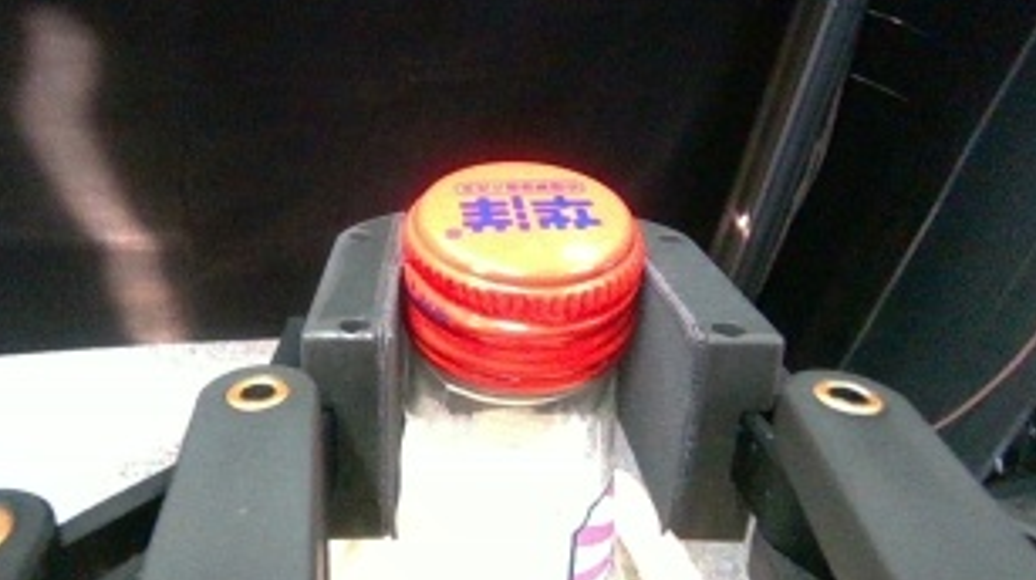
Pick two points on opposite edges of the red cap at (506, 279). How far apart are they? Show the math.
Real span ≈ 2.8 cm
Edges: (406, 279), (639, 279)
Span in pixels = 639 - 406 = 233 px
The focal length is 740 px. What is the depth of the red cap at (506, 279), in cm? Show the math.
Depth = focal length * real span / span in pixels = 740 * 2.8 / 233 = 8.9 cm
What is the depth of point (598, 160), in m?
1.377
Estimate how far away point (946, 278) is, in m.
1.279
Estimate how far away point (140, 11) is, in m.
1.023
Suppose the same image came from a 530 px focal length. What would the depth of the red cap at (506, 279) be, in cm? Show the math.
Depth = focal length * real span / span in pixels = 530 * 2.8 / 233 = 6.4 cm
